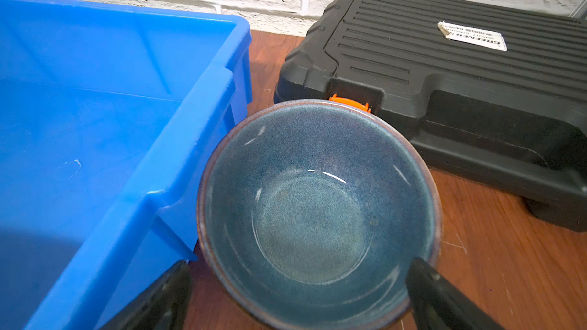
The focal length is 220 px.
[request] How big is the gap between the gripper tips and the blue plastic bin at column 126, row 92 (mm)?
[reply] Around 290 millimeters
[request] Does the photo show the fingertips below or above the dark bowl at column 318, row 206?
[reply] Below
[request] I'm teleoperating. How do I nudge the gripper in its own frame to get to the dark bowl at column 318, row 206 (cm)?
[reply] Right by 1.9 centimeters, down by 4.0 centimeters, forward by 8.3 centimeters
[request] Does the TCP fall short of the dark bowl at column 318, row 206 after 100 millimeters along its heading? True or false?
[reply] False
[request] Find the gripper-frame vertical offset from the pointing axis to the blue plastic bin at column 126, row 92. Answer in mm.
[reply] Up by 23 millimeters
